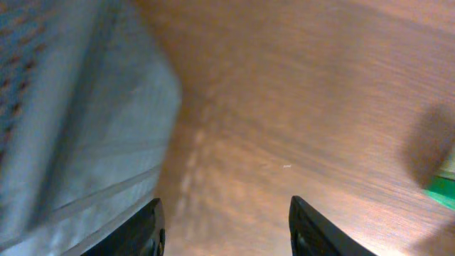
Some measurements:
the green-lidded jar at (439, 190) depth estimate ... 29 centimetres.
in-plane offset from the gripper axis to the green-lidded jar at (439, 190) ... Right by 27 centimetres / down by 13 centimetres.
